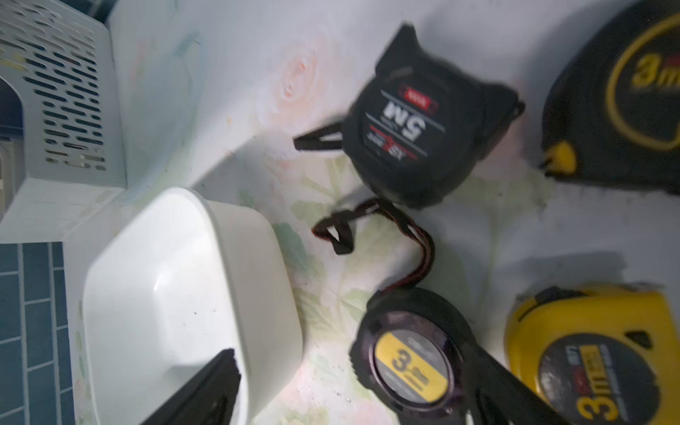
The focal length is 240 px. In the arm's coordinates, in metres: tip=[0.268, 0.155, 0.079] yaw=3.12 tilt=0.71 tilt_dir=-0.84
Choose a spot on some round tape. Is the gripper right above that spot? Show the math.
Round tape: pixel (410, 363)
Where the gripper would land: (369, 335)
Offset right in the image ≈ 0.019 m
Offset up in the image ≈ -0.009 m
Image right, in the arm's axes = (cos(yaw), sin(yaw)) = (cos(3.12), sin(3.12)) = (-1.000, 0.022)
Image up, in the arm's axes = (-sin(yaw), cos(yaw)) = (-0.022, -1.000)
Move = offset right × image right + offset up × image up = 0.019 × (-1.000, 0.022) + (-0.009) × (-0.022, -1.000) = (-0.019, 0.009) m
Goal = tip + move = (0.268, 0.155) + (-0.019, 0.009) = (0.249, 0.164) m
Length of the move = √((-0.019)² + 0.009²) = 0.021 m
Lined up (within 0.02 m)? 0.021 ≥ 0.02, so no
